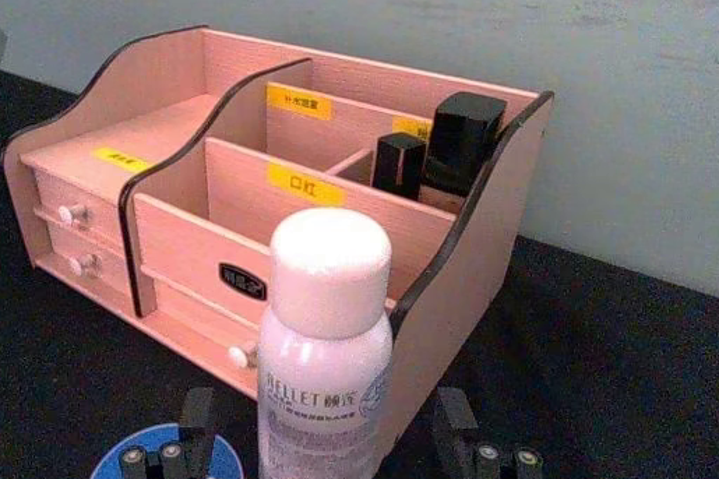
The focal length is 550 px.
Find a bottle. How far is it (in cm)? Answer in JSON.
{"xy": [325, 337], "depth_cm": 15.9}
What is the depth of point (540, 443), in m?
0.27
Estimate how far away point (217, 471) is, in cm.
19.5
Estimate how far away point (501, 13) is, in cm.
39.6
